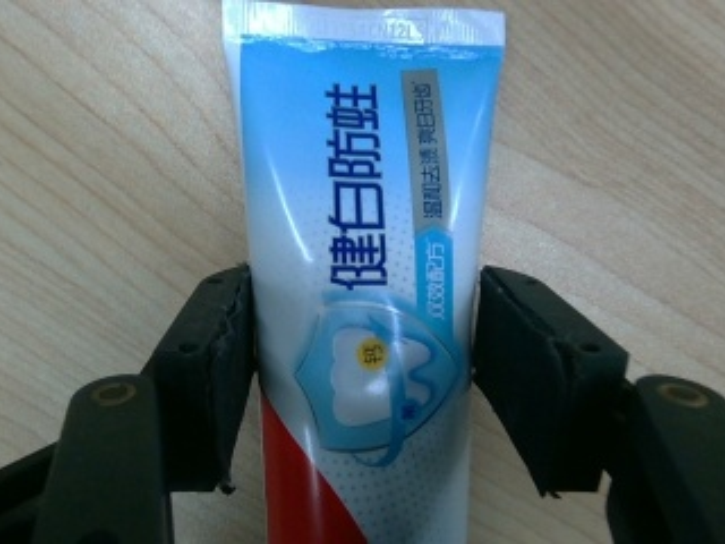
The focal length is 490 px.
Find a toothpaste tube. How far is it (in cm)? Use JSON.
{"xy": [363, 85], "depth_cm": 9.7}
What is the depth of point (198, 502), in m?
0.116
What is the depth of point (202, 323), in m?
0.072
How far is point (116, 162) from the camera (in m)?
0.111
